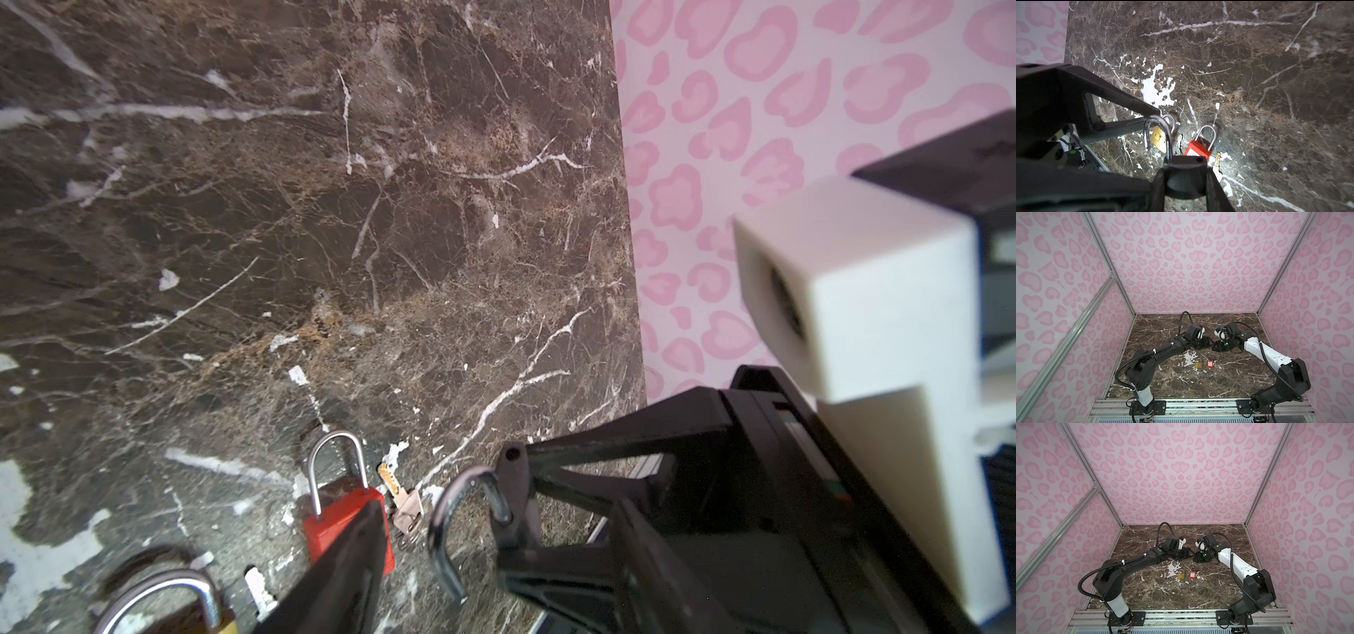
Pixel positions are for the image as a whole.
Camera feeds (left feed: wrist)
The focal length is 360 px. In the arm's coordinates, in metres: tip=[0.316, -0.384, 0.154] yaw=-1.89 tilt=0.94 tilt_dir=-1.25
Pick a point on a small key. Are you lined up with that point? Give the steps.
Small key: at (404, 502)
Where the gripper would land if lowered straight down: (290, 426)
Gap right in the image ≈ 0.069 m
Gap up in the image ≈ -0.059 m
Image right, in the arm's axes = (cos(yaw), sin(yaw)) = (cos(-1.89), sin(-1.89)) = (-0.314, -0.949)
Image up, in the arm's axes = (-sin(yaw), cos(yaw)) = (0.949, -0.314)
Move = gap right * image right + gap up * image up = 0.069 * (-0.314, -0.949) + (-0.059) * (0.949, -0.314) = (-0.078, -0.047) m
New position = tip + move = (0.316, -0.384) + (-0.078, -0.047) = (0.238, -0.431) m
Length of the move = sqrt((-0.078)^2 + (-0.047)^2) = 0.091 m
Lined up (within 0.02 m)? 0.091 >= 0.02, so no
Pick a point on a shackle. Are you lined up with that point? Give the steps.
Shackle: at (438, 532)
Where the gripper would land if lowered straight down: (290, 426)
Gap right in the image ≈ -0.011 m (measured in the arm's xy plane; from this camera angle, the point appears right of the landing spot)
Gap up in the image ≈ -0.001 m
Image right, in the arm's axes = (cos(yaw), sin(yaw)) = (cos(-1.89), sin(-1.89)) = (-0.314, -0.949)
Image up, in the arm's axes = (-sin(yaw), cos(yaw)) = (0.949, -0.314)
Move = gap right * image right + gap up * image up = -0.011 * (-0.314, -0.949) + (-0.001) * (0.949, -0.314) = (0.003, 0.011) m
New position = tip + move = (0.316, -0.384) + (0.003, 0.011) = (0.319, -0.373) m
Length of the move = sqrt(0.003^2 + 0.011^2) = 0.011 m
Lined up (within 0.02 m)? 0.011 < 0.02, so yes
